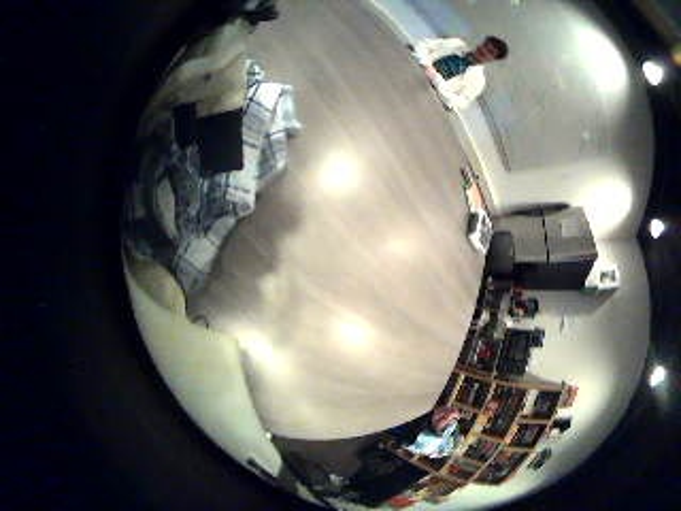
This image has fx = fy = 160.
Prompt: Locate a smooth pale table and estimate the distance from the camera (mm).
Response: (373, 203), 300 millimetres

